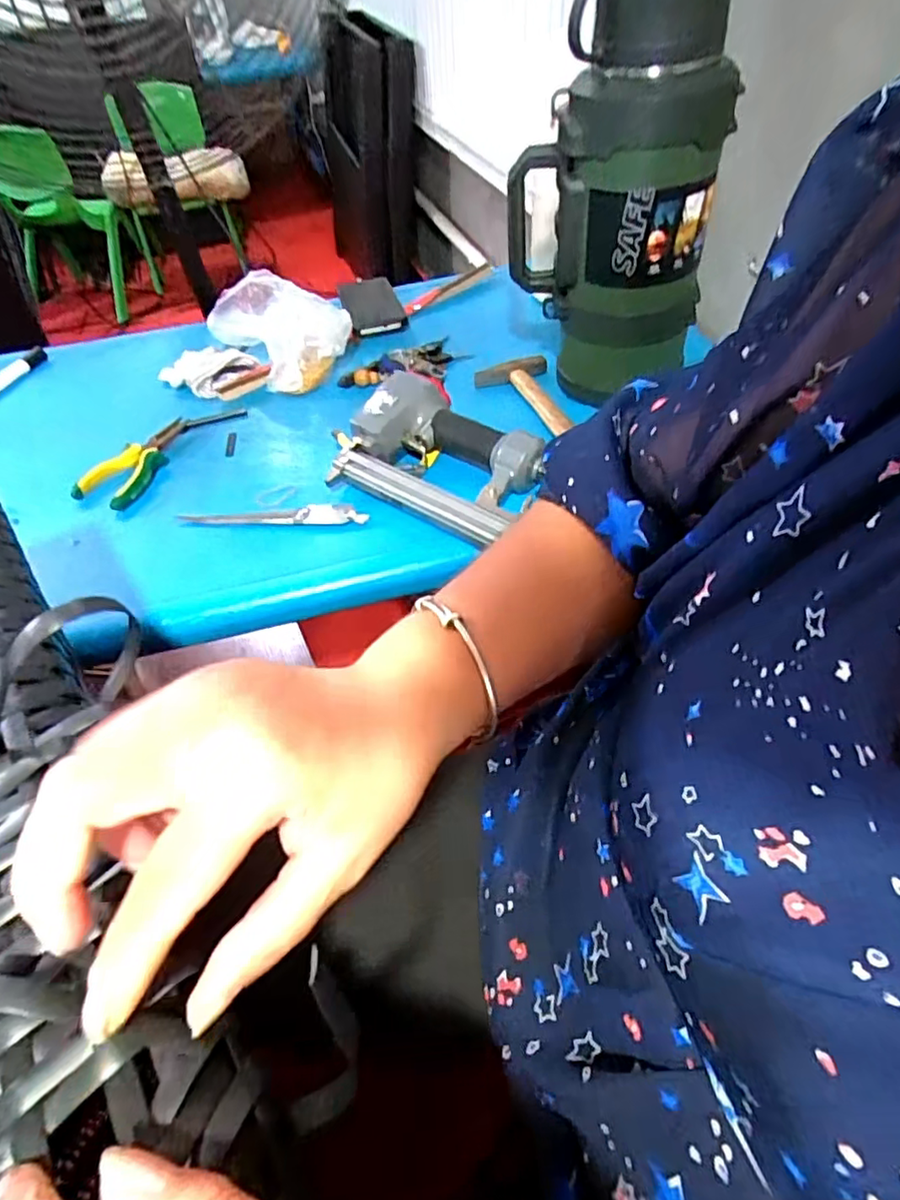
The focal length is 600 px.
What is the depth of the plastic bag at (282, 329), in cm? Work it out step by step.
Edges: (222, 292), (321, 381)
Real span parallel to the image plane: about 17.3 cm
Span in pixels = sqrt((321 - 222)^2 + (381 - 292)^2) = 133 px
Distance from the camera = focal length * real span / span in pixels = 600 * 17.3 / 133 = 78.0 cm
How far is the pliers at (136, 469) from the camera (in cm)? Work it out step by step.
Edges: (73, 497), (184, 427)
Real span parallel to the image plane: about 14.8 cm
Span in pixels = sqrt((184 - 73)^2 + (497 - 427)^2) = 131 px
Distance from the camera = focal length * real span / span in pixels = 600 * 14.8 / 131 = 67.8 cm
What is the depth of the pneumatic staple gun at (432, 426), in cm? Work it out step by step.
Edges: (355, 415), (528, 492)
Real span parallel to the image plane: about 19.2 cm
Span in pixels = sqrt((528 - 355)^2 + (492 - 415)^2) = 189 px
Distance from the camera = focal length * real span / span in pixels = 600 * 19.2 / 189 = 61.0 cm
